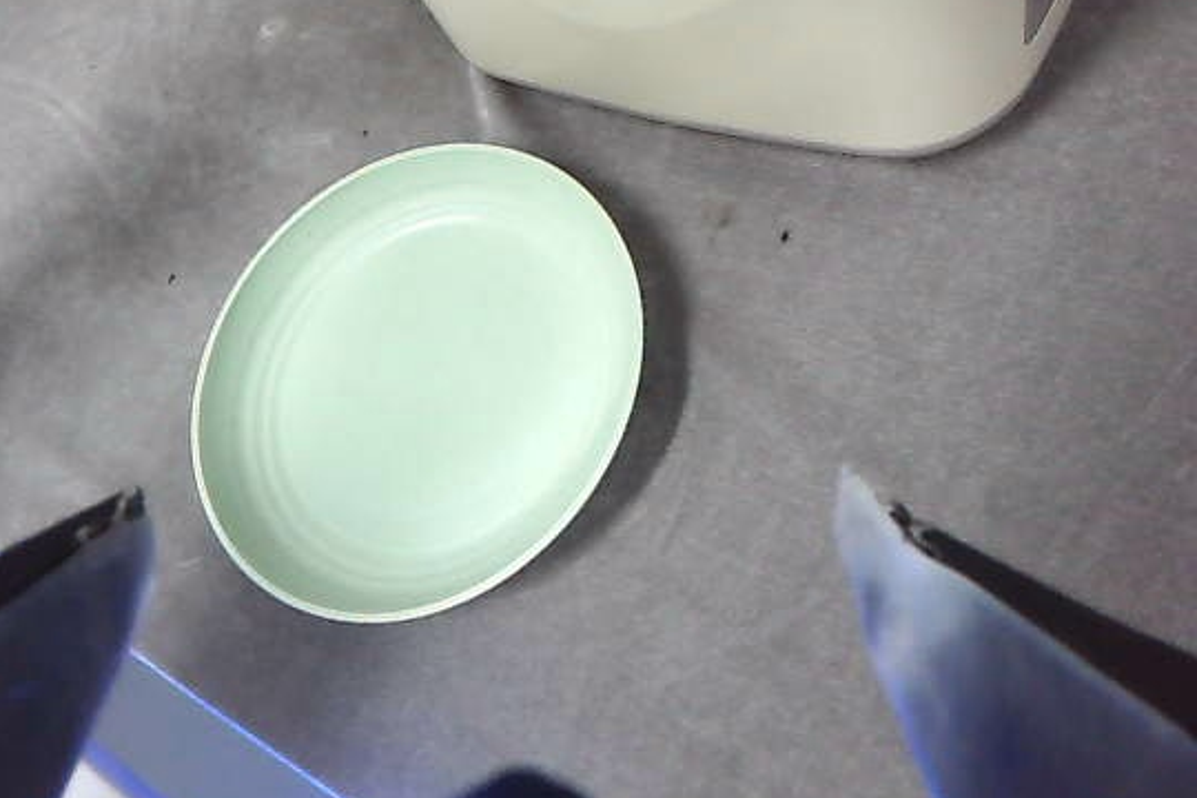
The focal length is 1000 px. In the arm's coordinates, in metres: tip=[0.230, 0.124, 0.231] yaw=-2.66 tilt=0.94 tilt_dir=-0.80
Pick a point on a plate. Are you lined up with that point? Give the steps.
Plate: pixel (422, 375)
Going straight down, the gripper lands at: (754, 732)
Error right in the picture: about -0.117 m
Error up in the picture: about 0.139 m
Picture right, in the arm's axes = (cos(yaw), sin(yaw)) = (cos(-2.66), sin(-2.66)) = (-0.886, -0.463)
Picture up, in the arm's axes = (-sin(yaw), cos(yaw)) = (0.463, -0.886)
Move = error right * picture right + error up * picture up = -0.117 * (-0.886, -0.463) + 0.139 * (0.463, -0.886) = (0.168, -0.069) m
Target = tip + move = (0.230, 0.124) + (0.168, -0.069) = (0.398, 0.055) m
Distance to move = sqrt(0.168^2 + (-0.069)^2) = 0.182 m
Lined up (within 0.02 m)? 0.182 >= 0.02, so no
